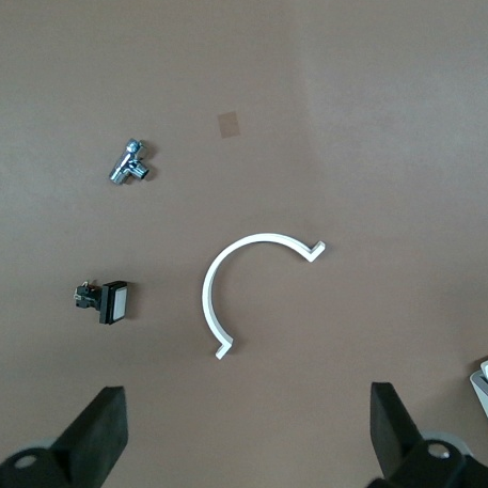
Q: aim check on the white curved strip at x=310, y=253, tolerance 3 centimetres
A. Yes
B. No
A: B
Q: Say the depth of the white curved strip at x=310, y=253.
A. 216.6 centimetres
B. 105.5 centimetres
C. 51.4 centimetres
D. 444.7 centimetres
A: C
